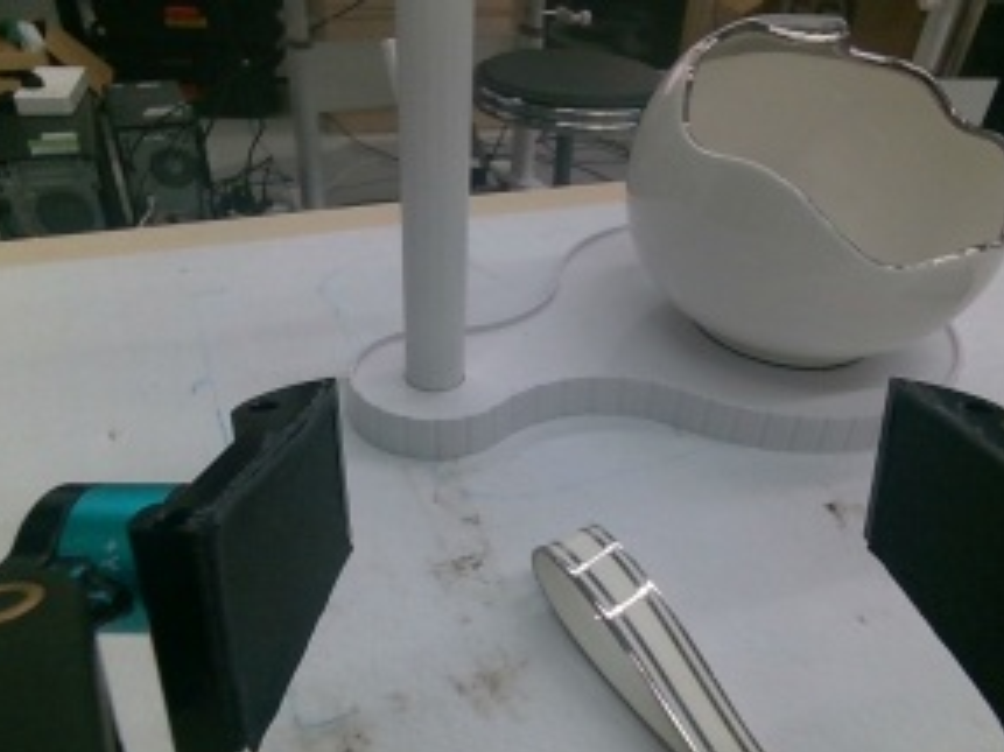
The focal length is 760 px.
The white bowl seen at (774, 257) appears at a camera distance of 23.5 cm.
The breadth of the white bowl seen at (774, 257) is about 12.4 cm.
